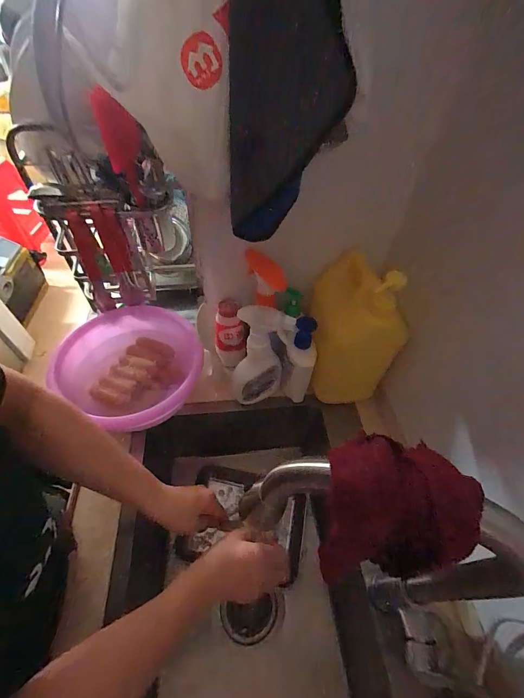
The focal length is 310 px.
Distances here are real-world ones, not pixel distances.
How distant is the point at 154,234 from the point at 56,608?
54.8 cm

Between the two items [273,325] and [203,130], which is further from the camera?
[273,325]

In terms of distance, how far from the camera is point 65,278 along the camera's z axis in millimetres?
2240

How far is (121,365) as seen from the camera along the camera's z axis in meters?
0.630

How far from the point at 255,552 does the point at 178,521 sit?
115 millimetres

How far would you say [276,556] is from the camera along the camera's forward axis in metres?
0.424

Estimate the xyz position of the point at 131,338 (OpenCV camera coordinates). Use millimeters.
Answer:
(-289, -23, 689)

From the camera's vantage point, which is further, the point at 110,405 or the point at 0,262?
the point at 0,262

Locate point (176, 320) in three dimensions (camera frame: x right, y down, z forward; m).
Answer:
(-0.184, -0.061, 0.669)

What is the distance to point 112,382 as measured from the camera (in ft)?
1.985

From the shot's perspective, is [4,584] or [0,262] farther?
[0,262]

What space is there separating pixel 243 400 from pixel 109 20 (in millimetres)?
569

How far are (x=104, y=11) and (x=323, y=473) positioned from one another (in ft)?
1.619

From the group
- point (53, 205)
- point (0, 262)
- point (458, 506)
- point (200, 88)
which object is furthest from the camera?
point (0, 262)

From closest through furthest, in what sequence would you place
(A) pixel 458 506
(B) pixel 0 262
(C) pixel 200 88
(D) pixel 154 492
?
1. (A) pixel 458 506
2. (C) pixel 200 88
3. (D) pixel 154 492
4. (B) pixel 0 262

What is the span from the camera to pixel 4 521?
0.339m

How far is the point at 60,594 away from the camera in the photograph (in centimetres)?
33.4

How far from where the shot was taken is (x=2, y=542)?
0.333 metres

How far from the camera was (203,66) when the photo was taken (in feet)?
0.959

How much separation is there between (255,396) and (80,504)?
0.348m

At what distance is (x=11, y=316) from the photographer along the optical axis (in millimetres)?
1540

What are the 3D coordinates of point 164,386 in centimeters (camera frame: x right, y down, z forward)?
(-19.4, 7.5, 61.9)

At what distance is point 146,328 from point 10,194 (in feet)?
7.671
